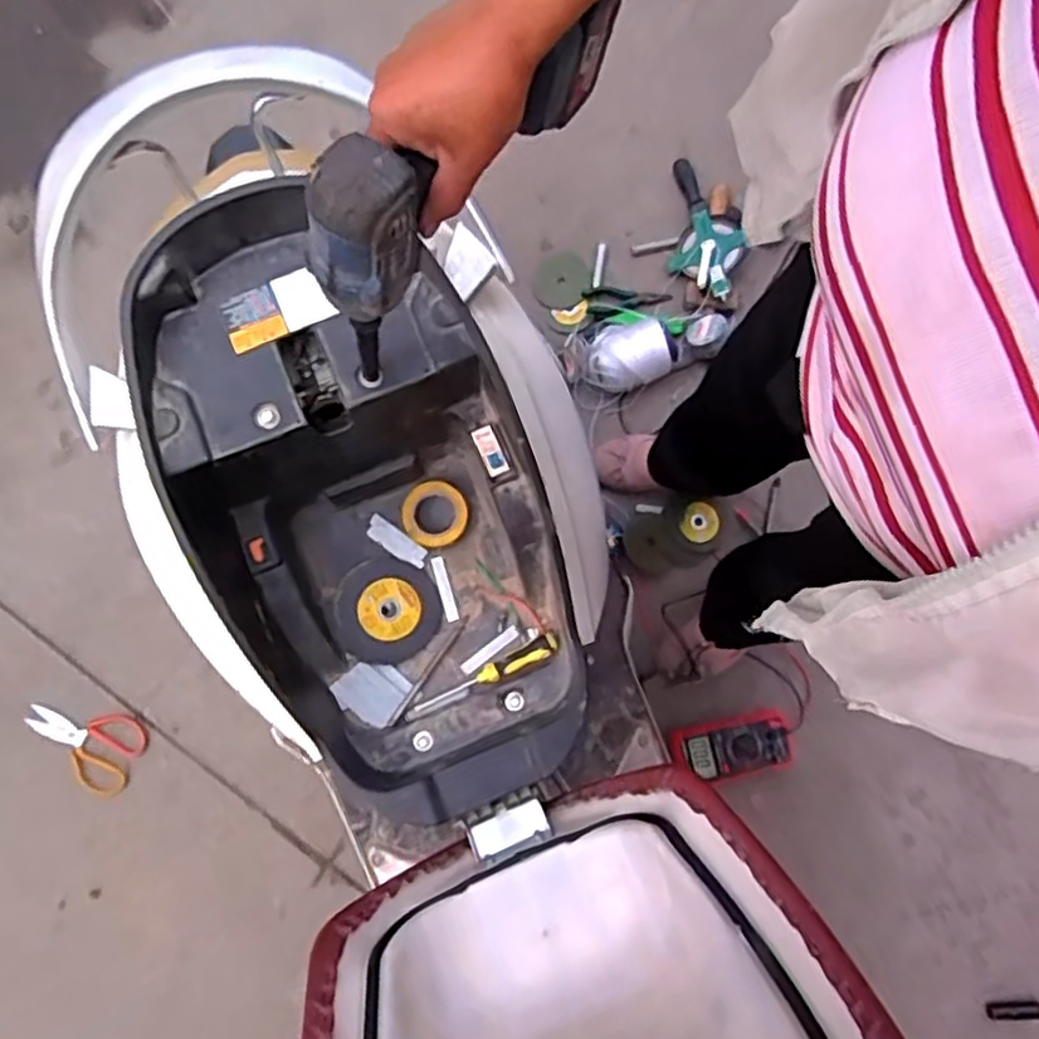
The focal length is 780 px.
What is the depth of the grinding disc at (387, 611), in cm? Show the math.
Opposite edges: (333, 611), (442, 611)
Actual size: about 11.0 cm
Size in the image = 442 - 333 = 109 px
Depth = focal length * actual size / size in the image = 780 * 11.0 / 109 = 78.7 cm
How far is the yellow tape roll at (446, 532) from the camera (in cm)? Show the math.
Opposite edges: (435, 479), (435, 550)
Actual size: about 7.5 cm
Size in the image = 550 - 479 = 71 px
Depth = focal length * actual size / size in the image = 780 * 7.5 / 71 = 82.4 cm
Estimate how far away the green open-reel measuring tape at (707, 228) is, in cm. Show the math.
Opposite edges: (680, 158), (725, 303)
Actual size: about 26.8 cm
Size in the image = sqrt((725 - 680)^2 + (303 - 158)^2) = 152 px
Depth = focal length * actual size / size in the image = 780 * 26.8 / 152 = 137.5 cm
